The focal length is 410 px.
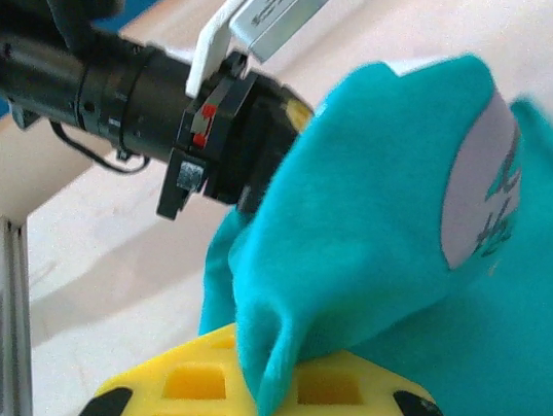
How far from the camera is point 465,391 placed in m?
0.217

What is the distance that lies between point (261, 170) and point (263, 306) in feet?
0.470

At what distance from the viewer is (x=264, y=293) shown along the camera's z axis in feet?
0.208

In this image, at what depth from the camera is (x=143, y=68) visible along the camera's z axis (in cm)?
19.8

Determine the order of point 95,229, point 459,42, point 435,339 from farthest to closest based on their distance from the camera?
point 95,229 > point 459,42 > point 435,339

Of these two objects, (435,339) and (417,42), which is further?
(417,42)

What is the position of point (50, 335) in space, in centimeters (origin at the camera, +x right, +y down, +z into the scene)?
(-23.6, 13.3, 41.0)

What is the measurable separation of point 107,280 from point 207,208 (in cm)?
13.4

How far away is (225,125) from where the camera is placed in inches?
6.84

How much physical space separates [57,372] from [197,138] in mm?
317

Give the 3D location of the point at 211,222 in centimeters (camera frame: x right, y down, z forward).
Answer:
(-6.9, 1.5, 42.0)

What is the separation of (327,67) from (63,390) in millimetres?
470

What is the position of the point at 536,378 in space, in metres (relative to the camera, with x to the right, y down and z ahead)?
(0.130, 0.085, 0.208)

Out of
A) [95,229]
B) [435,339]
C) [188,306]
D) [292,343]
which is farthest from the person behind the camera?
[95,229]

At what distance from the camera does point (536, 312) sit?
0.747 ft

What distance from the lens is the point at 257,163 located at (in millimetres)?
203

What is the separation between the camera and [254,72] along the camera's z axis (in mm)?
219

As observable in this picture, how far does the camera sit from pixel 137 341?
1.163ft

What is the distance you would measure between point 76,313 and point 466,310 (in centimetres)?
37.0

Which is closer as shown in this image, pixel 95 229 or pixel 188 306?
pixel 188 306

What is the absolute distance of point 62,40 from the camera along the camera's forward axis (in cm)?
19.1

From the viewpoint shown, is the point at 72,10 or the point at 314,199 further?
the point at 72,10
